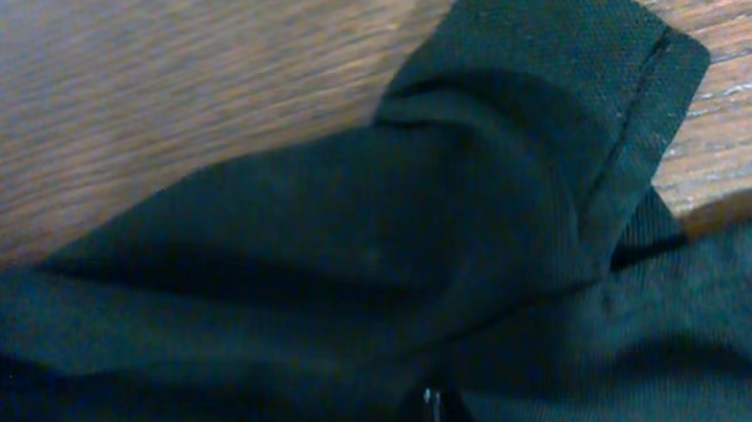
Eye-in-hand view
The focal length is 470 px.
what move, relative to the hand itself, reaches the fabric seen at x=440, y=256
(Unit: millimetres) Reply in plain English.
It's 2 mm right, 23 mm up and 24 mm forward.
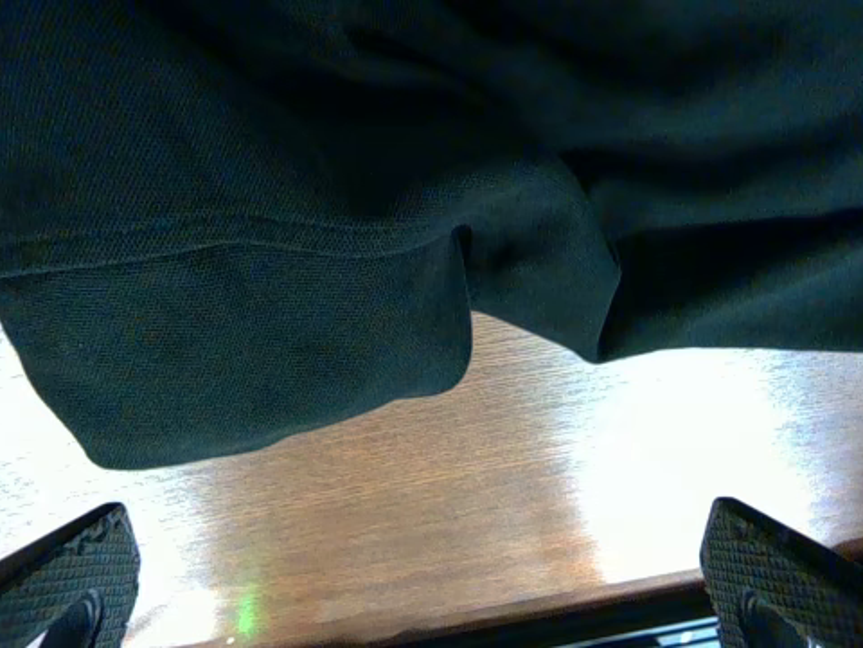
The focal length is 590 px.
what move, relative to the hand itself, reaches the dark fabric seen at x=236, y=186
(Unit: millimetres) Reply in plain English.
It's 44 mm left, 41 mm up and 68 mm forward.
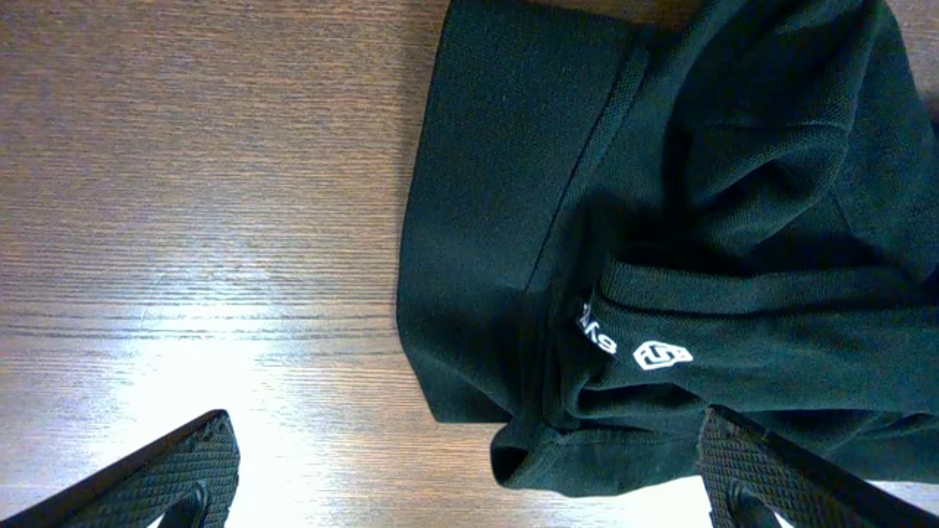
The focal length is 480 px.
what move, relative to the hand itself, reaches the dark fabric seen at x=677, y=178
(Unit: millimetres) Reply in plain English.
It's 72 mm right, 27 mm up and 92 mm forward.
